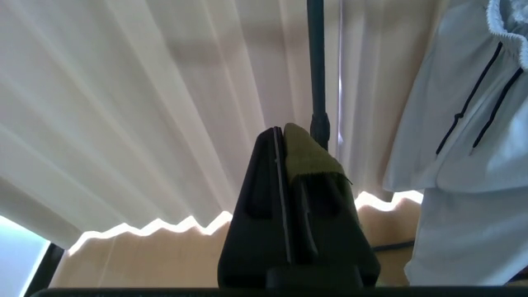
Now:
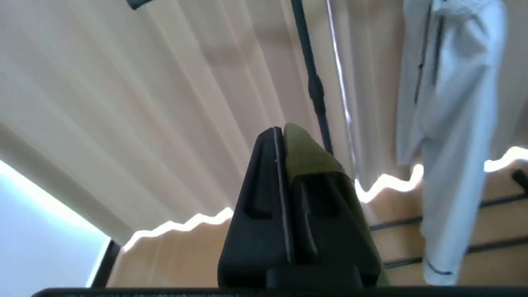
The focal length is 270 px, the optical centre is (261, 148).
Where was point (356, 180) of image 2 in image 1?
hidden
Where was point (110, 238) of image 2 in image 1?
[49, 241]
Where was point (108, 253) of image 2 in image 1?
[48, 257]
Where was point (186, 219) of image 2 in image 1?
[144, 224]
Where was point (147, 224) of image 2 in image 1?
[97, 225]
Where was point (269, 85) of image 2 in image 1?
[253, 93]
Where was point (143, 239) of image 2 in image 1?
[93, 241]
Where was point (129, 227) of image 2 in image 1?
[75, 227]
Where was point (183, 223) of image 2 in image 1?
[140, 228]
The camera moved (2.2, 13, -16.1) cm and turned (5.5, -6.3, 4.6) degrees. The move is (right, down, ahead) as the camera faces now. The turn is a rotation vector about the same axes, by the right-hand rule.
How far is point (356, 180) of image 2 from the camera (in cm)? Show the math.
Same point in image 1: hidden, so can't triangulate
Depth by eye ~ 120.9 cm
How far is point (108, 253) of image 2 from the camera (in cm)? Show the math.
Same point in image 1: (48, 257)
Lens distortion: small
Without the rotation = (48, 257) rotated by (-5.5, 6.3, -4.6) degrees = (94, 294)
Shift in y = 294 - 253 = 41 px
Pixels from centre = 294 - 148 = 146 px
Depth = (focal length * move down - pixels from centre * move ahead) / shift = (270 * 13 - 146 * (-16.1)) / 41 = (3510 - (-2350.6)) / 41 = 5860.6 / 41 = 142.9 cm
